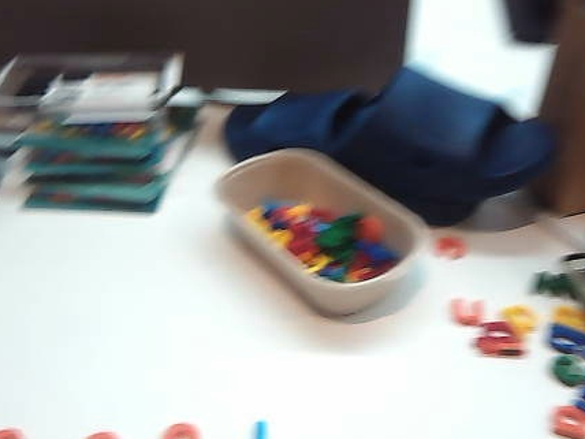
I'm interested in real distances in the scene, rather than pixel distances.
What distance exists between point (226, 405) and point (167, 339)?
0.250ft

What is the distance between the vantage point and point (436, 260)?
1.753 feet

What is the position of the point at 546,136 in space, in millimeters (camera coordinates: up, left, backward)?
(71, -218, -545)

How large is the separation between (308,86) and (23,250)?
14.35 inches

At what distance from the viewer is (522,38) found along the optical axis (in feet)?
2.99

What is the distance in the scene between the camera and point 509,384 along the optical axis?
0.43 metres

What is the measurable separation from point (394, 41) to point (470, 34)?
0.981 feet

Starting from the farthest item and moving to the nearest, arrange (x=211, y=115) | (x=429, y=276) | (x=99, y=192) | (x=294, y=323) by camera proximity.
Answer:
(x=211, y=115)
(x=99, y=192)
(x=429, y=276)
(x=294, y=323)

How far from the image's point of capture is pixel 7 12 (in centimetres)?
68.9

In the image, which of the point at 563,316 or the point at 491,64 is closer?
the point at 563,316

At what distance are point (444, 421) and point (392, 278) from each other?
0.10 metres

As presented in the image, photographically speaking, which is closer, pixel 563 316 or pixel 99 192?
pixel 563 316

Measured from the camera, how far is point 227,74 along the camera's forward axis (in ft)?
2.38

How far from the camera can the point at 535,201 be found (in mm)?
601

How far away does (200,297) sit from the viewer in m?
0.49

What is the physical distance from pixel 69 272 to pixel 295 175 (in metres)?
0.22

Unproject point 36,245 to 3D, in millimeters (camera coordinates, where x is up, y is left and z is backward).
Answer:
(-23, 225, -544)

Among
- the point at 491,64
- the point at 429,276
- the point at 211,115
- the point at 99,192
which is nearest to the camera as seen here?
the point at 429,276

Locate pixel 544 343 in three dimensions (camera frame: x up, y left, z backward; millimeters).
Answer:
(-92, -186, -459)

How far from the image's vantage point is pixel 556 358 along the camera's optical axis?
1.451ft

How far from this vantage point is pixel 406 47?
698 millimetres

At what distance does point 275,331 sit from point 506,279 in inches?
7.85

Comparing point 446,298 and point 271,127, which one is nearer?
point 446,298
